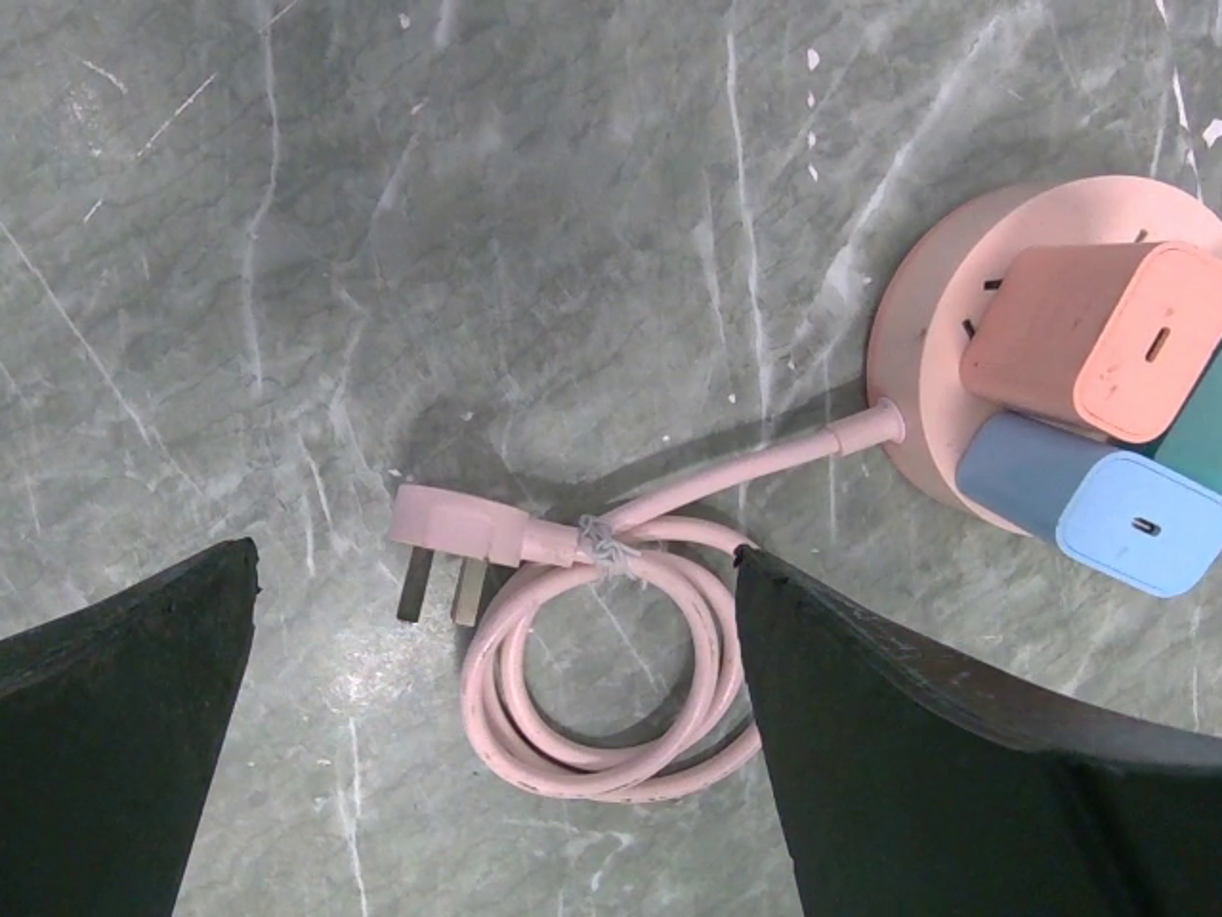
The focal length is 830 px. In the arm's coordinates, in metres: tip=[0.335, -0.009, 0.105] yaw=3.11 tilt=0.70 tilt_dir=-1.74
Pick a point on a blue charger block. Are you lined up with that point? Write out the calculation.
Blue charger block: pixel (1087, 495)
Going straight down, the gripper lands at: (471, 461)
Gap right in the picture: about 0.138 m
Gap up in the picture: about 0.004 m
Picture right, in the arm's axes = (cos(yaw), sin(yaw)) = (cos(3.11), sin(3.11)) = (-1.000, 0.032)
Picture up, in the arm's axes = (-sin(yaw), cos(yaw)) = (-0.032, -1.000)
Move = gap right * picture right + gap up * picture up = 0.138 * (-1.000, 0.032) + 0.004 * (-0.032, -1.000) = (-0.138, 0.000) m
Goal = tip + move = (0.335, -0.009) + (-0.138, 0.000) = (0.197, -0.009) m
Length of the move = sqrt((-0.138)^2 + 0.000^2) = 0.138 m
Lined up (within 0.02 m)? 0.138 >= 0.02, so no
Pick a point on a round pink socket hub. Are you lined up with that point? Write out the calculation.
Round pink socket hub: pixel (1116, 209)
Going straight down, the gripper lands at: (471, 461)
Gap right in the picture: about 0.169 m
Gap up in the picture: about 0.072 m
Picture right, in the arm's axes = (cos(yaw), sin(yaw)) = (cos(3.11), sin(3.11)) = (-1.000, 0.032)
Picture up, in the arm's axes = (-sin(yaw), cos(yaw)) = (-0.032, -1.000)
Move = gap right * picture right + gap up * picture up = 0.169 * (-1.000, 0.032) + 0.072 * (-0.032, -1.000) = (-0.171, -0.067) m
Goal = tip + move = (0.335, -0.009) + (-0.171, -0.067) = (0.164, -0.076) m
Length of the move = sqrt((-0.171)^2 + (-0.067)^2) = 0.184 m
Lined up (within 0.02 m)? 0.184 >= 0.02, so no
